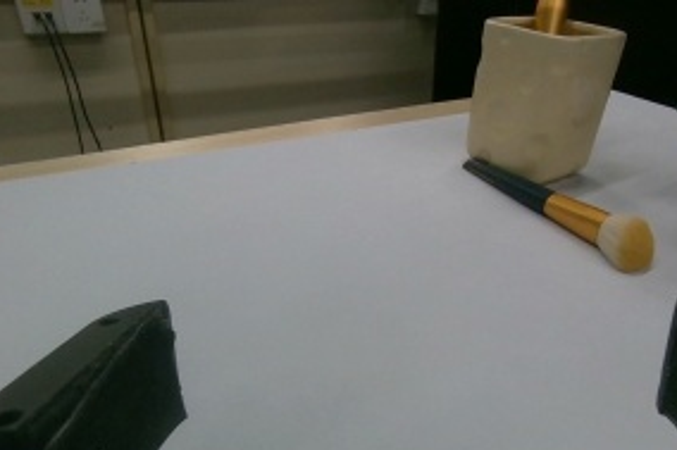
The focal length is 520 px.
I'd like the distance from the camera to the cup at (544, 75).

Approximately 34.8 cm.

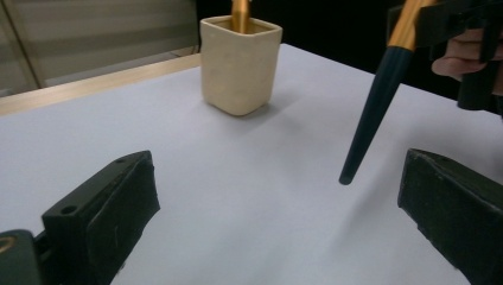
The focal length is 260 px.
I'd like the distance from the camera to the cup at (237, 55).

Approximately 29.0 cm.

